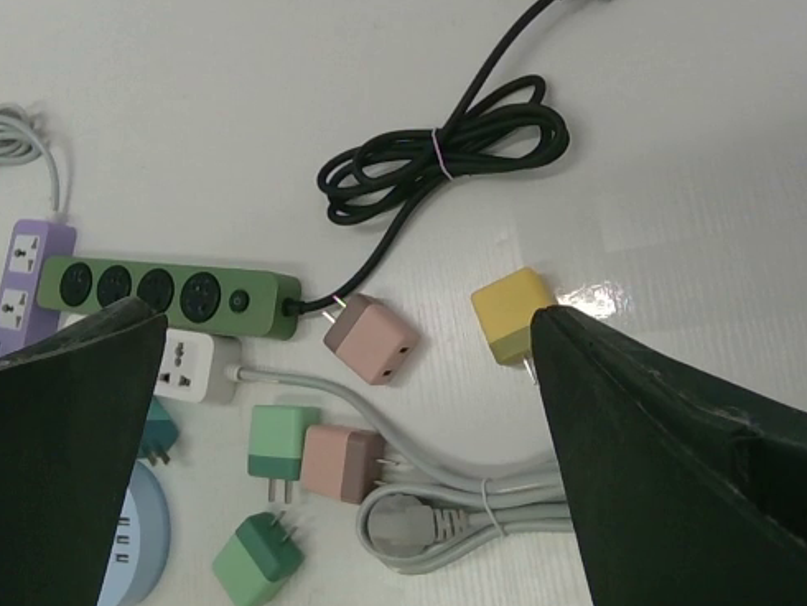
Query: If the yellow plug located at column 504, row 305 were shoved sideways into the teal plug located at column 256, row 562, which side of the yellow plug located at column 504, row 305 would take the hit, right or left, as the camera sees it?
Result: left
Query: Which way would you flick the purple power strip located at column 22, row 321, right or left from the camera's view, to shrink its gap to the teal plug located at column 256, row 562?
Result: right
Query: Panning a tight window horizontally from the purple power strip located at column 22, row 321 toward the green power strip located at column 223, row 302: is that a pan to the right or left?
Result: right
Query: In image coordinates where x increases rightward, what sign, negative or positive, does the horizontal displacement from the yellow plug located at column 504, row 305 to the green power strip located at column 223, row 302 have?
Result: negative
